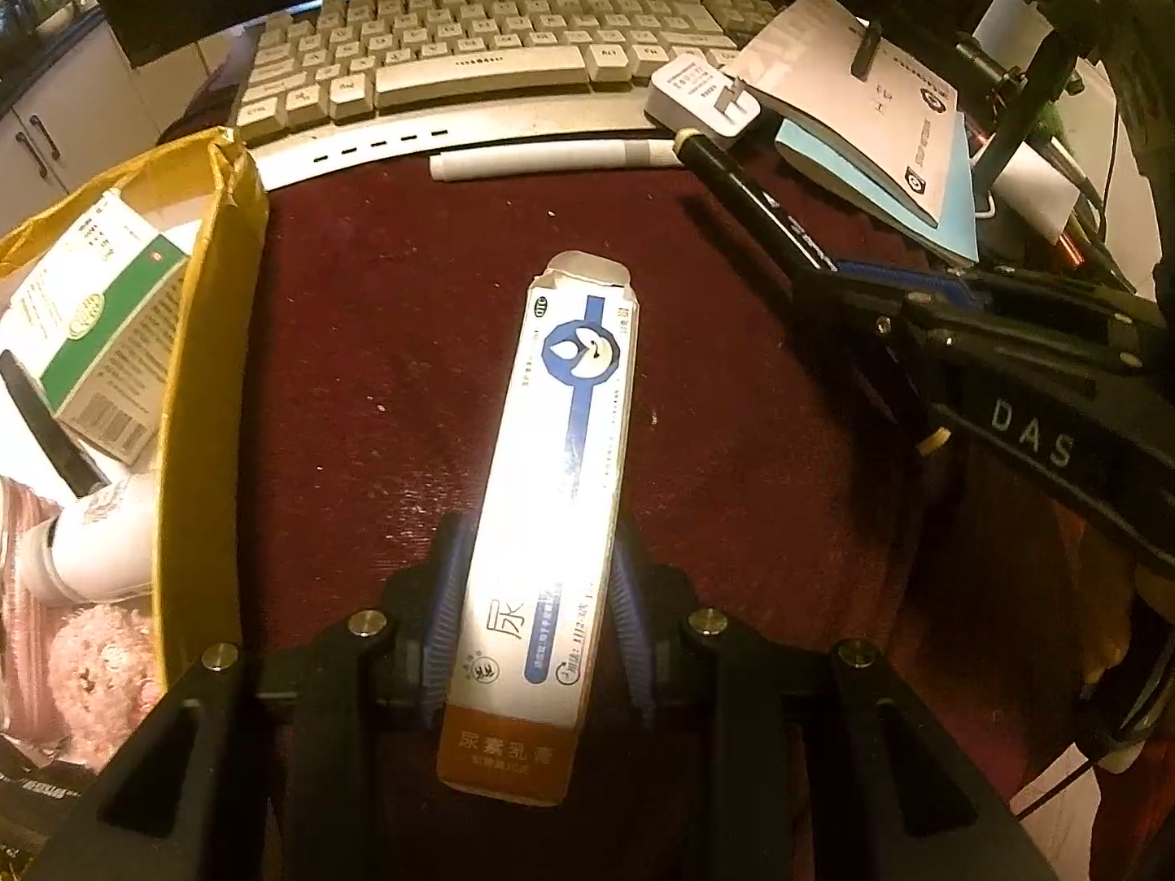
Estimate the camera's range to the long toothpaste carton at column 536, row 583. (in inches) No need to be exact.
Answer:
4 inches
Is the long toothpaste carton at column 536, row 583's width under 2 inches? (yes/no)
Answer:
yes
